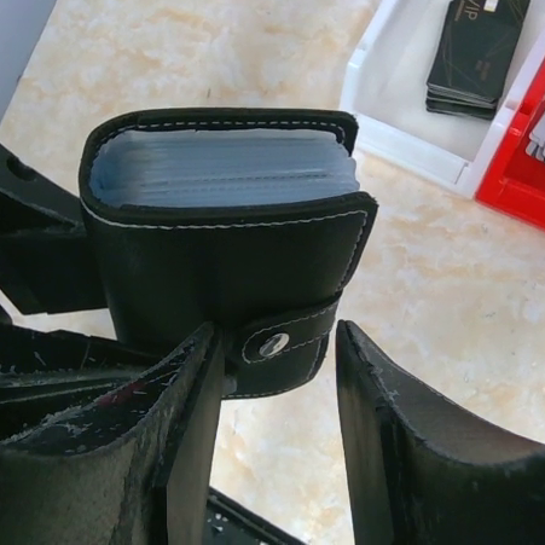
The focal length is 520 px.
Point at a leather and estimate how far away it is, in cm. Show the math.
Position in the image: (244, 267)
Opposite edges: (94, 253), (360, 253)
Size in the image = 360 − 94 = 266 px
True size ≈ 6.5 cm
Distance from the camera = focal length × true size ÷ size in the image = 520 × 6.5 ÷ 266 = 12.7 cm
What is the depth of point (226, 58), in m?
0.488
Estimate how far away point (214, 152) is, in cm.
12.5
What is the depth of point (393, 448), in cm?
7.1
